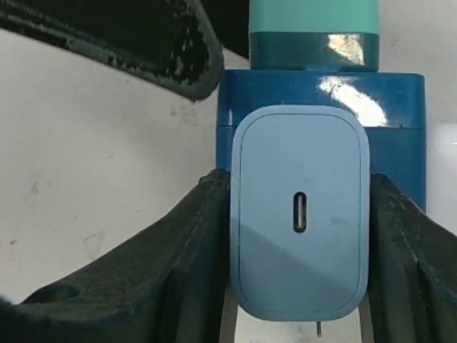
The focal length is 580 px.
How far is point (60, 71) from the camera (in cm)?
34.2
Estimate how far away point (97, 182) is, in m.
0.30
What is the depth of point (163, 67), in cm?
13.1
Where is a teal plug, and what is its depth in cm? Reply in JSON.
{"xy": [315, 3], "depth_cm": 17.9}
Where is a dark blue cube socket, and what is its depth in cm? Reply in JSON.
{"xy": [381, 99], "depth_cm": 16.0}
